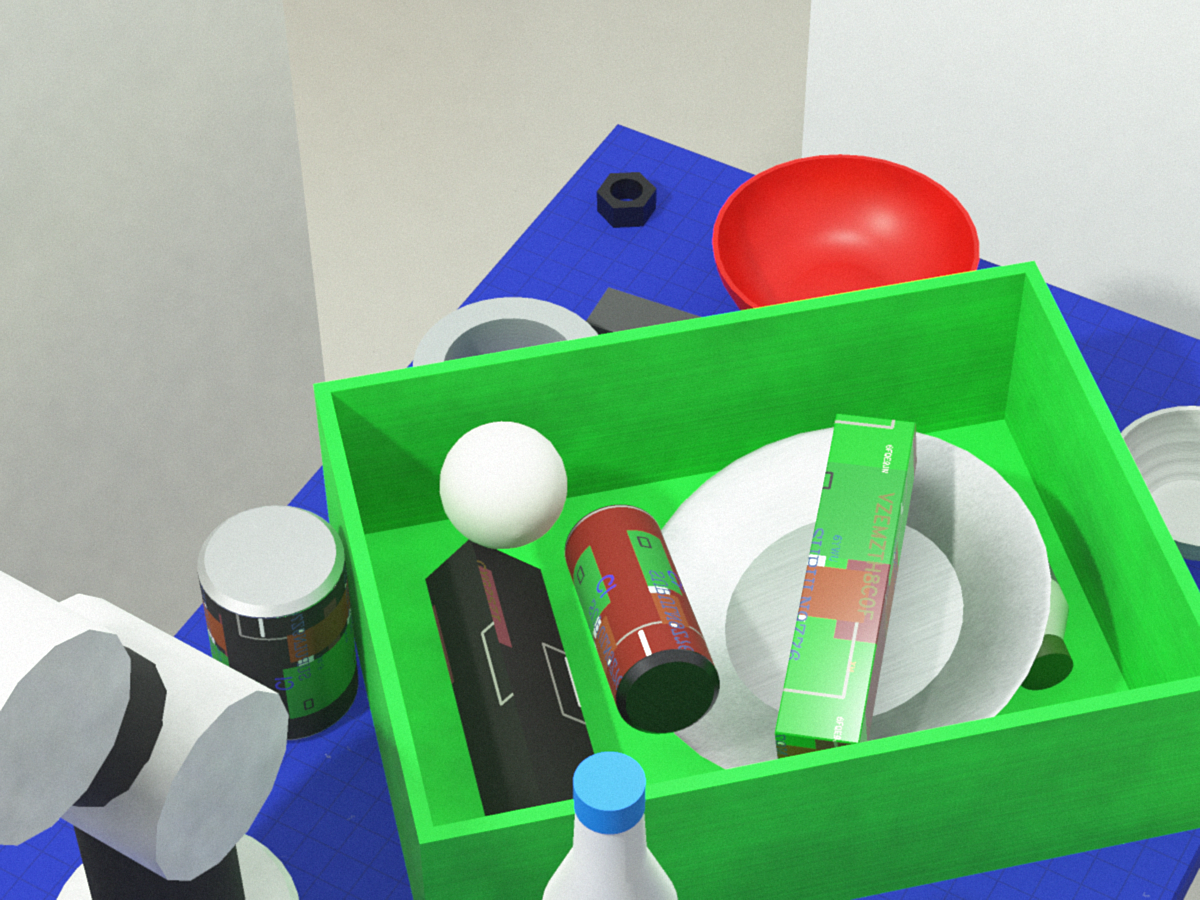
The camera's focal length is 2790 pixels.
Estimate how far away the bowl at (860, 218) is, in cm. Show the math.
Physical size ≈ 15.1 cm
Edges: (713, 244), (959, 202)
Apparent size = sqrt((959 - 713)^2 + (244 - 202)^2) = 250 px
Distance from the camera = focal length * physical size / apparent size = 2790 * 15.1 / 250 = 168.5 cm
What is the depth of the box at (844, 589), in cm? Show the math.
Physical size ≈ 4.5 cm
Edges: (804, 583), (892, 598)
Apparent size = sqrt((892 - 804)^2 + (598 - 583)^2) = 89 px
Distance from the camera = focal length * physical size / apparent size = 2790 * 4.5 / 89 = 141.1 cm
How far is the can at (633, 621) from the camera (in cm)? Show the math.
Physical size ≈ 5.2 cm
Edges: (592, 638), (688, 599)
Apparent size = sqrt((688 - 592)^2 + (638 - 599)^2) = 104 px
Distance from the camera = focal length * physical size / apparent size = 2790 * 5.2 / 104 = 139.5 cm
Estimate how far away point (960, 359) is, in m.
1.565
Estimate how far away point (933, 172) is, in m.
2.116
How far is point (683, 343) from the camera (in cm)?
150.3
